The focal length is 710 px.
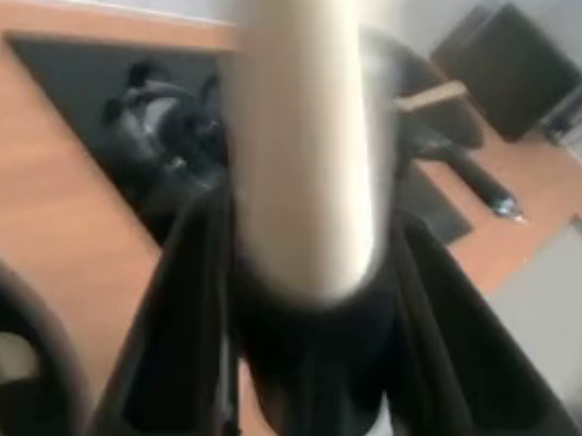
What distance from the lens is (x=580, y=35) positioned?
5.991ft

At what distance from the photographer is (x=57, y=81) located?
2.193 ft

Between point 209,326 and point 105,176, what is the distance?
0.59 meters

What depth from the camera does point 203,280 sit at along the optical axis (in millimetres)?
91

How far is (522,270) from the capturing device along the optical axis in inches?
49.22

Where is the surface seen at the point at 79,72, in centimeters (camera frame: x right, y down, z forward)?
(-21.4, -14.6, 70.2)

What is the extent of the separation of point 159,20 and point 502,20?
1036 mm

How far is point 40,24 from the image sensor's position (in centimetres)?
70.8

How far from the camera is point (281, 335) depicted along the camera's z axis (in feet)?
0.29

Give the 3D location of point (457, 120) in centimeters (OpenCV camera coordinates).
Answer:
(22.9, -13.5, 99.9)

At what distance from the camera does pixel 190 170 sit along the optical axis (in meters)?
0.68

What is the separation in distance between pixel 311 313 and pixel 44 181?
0.56 meters

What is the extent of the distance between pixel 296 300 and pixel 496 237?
3.986ft

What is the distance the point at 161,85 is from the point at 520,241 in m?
0.81

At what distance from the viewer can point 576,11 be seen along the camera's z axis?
1823mm

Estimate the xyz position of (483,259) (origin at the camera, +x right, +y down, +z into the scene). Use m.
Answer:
(0.310, 0.068, 1.157)

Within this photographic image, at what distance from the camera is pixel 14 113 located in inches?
24.31
